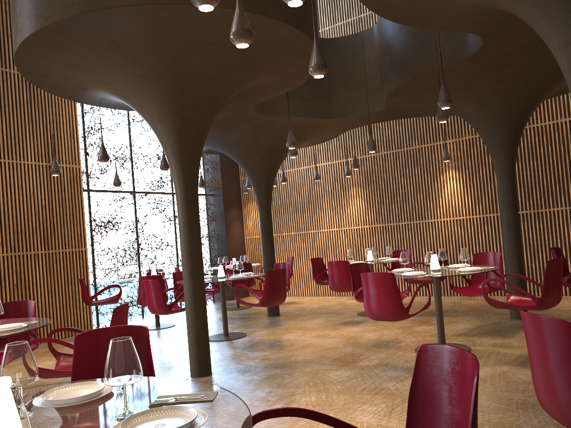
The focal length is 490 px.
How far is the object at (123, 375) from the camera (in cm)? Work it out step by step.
Opposite edges: (123, 337), (123, 419)
True span ~ 31.6 cm
Span in pixels = 419 - 337 = 82 px
Distance = focal length * true span / span in pixels = 490 * 31.6 / 82 = 188.8 cm
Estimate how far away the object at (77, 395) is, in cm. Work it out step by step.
Opposite edges: (32, 402), (112, 388)
True span ~ 36.0 cm
Span in pixels = sqrt((112 - 32)**2 + (402 - 388)**2) = 81 px
Distance = focal length * true span / span in pixels = 490 * 36.0 / 81 = 217.8 cm
